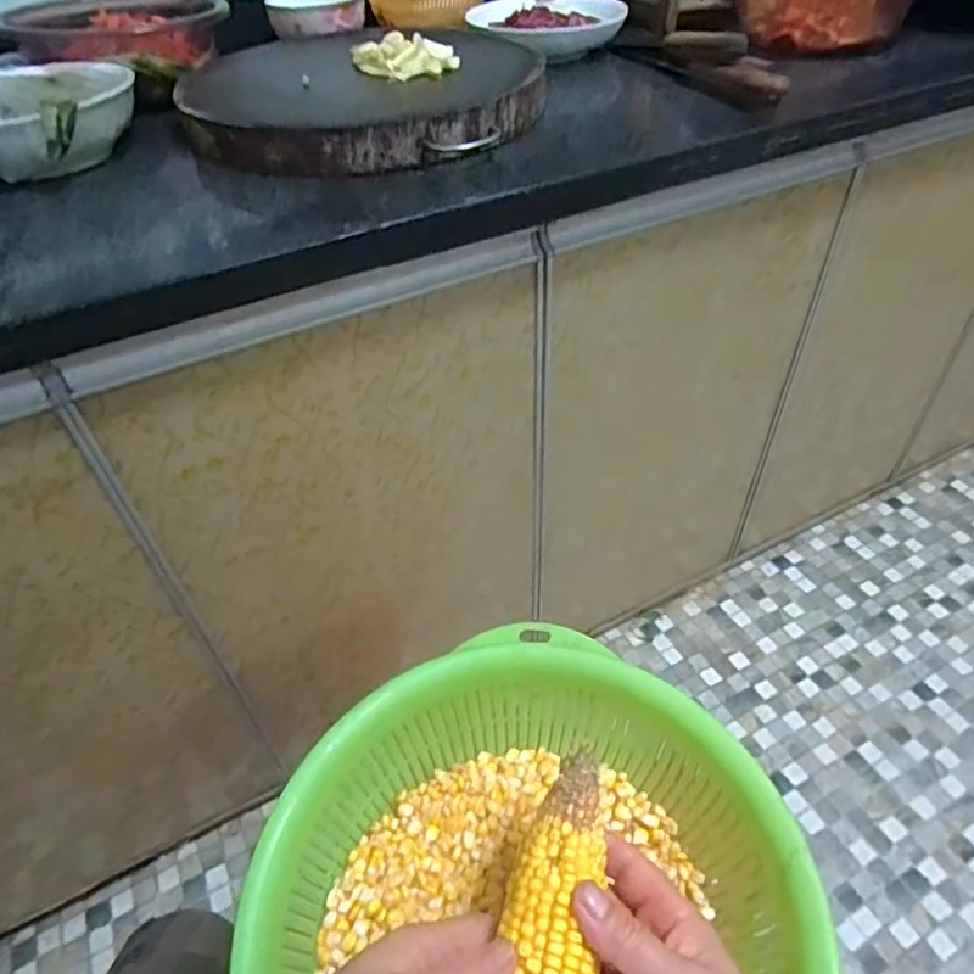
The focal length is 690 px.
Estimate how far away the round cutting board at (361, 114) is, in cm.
64.8
